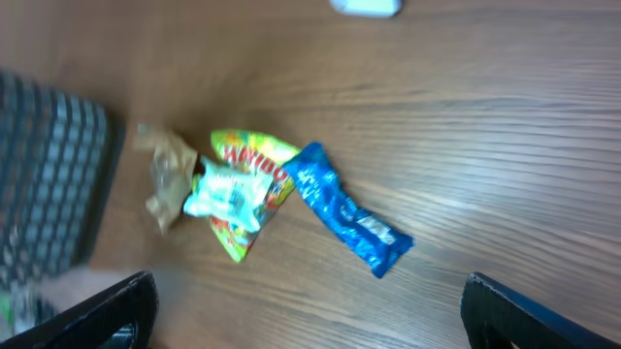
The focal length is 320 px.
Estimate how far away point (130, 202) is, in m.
0.603
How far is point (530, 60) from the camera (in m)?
0.329
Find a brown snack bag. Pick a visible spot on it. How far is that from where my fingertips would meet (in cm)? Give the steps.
Where the fingertips would meet: pixel (306, 288), depth ≈ 9.5 cm
Brown snack bag: pixel (173, 163), depth ≈ 47.7 cm
Forward = object depth − fingertip depth = 47.7 − 9.5 = 38.2 cm
Right of the fingertips ≈ -20.4 cm
Down from the fingertips ≈ -4.9 cm
Total distance = √(forward² + right² + down²) = √(38.2² + (-20.4)² + (-4.9)²) = 43.6 cm
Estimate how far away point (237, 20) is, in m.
0.526
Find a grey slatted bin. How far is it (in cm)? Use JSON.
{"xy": [61, 137], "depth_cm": 51.7}
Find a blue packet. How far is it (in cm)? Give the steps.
Position in the image: (370, 237)
Edges: (295, 156), (396, 260)
Size in pixels = √((396 − 295)² + (260 − 156)²) = 145 px
True size ≈ 17.4 cm
Depth = focal length × true size / size in pixels = 320 × 17.4 / 145 = 38.4 cm
